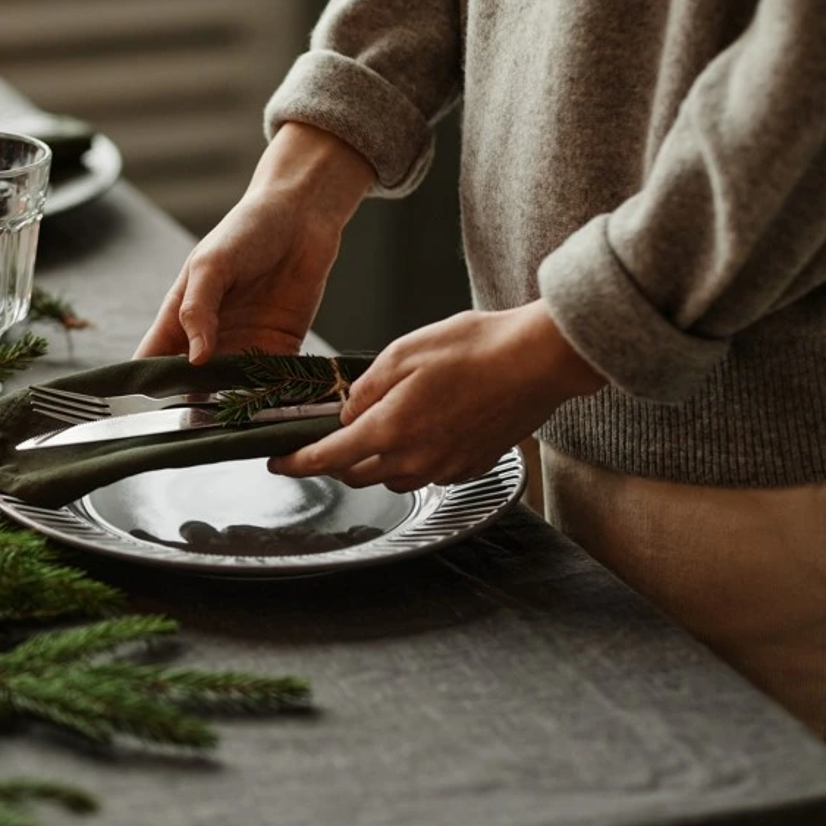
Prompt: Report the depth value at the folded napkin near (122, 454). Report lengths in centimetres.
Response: roughly 125.4 centimetres

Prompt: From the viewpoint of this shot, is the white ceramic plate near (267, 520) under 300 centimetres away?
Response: yes

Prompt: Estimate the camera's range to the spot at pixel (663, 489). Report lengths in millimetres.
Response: roughly 1341 millimetres

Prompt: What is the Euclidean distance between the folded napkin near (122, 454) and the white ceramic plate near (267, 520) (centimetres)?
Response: roughly 8.7 centimetres

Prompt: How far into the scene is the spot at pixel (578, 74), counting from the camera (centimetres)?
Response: roughly 131.9 centimetres

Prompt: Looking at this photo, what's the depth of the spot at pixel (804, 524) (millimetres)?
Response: roughly 1322 millimetres

